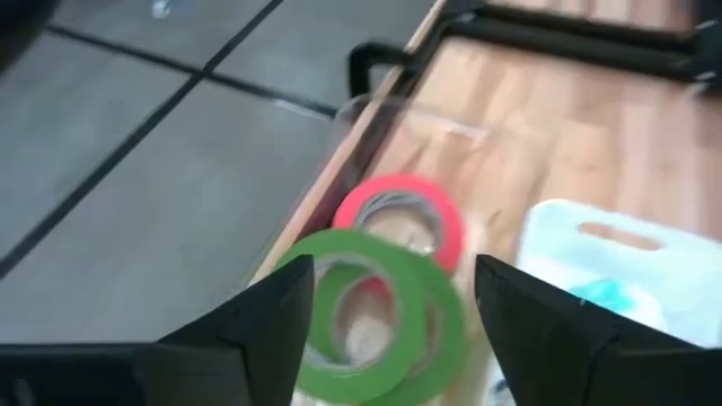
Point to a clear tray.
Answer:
(367, 117)

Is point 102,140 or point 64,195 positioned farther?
point 102,140

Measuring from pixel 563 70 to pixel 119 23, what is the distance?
8.410ft

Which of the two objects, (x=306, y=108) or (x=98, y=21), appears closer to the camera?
(x=306, y=108)

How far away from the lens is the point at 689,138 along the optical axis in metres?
0.395

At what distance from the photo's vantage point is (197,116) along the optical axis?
1.668m

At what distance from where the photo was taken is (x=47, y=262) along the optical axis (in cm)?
131.4

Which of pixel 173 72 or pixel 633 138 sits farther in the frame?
pixel 173 72

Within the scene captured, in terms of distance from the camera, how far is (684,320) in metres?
0.272

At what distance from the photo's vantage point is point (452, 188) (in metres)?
0.384

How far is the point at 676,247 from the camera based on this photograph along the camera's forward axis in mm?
260

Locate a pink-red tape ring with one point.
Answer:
[437,205]

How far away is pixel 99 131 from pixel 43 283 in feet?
2.416

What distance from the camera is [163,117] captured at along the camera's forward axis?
1686 mm

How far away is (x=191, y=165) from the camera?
1508 millimetres

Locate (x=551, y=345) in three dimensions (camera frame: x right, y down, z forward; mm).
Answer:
(36, 27, 70)

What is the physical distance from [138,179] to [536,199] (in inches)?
61.88

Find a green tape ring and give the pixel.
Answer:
(378,321)

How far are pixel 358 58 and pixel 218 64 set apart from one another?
5.495ft

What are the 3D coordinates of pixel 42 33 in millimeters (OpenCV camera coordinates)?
(-1907, -1031, 2150)
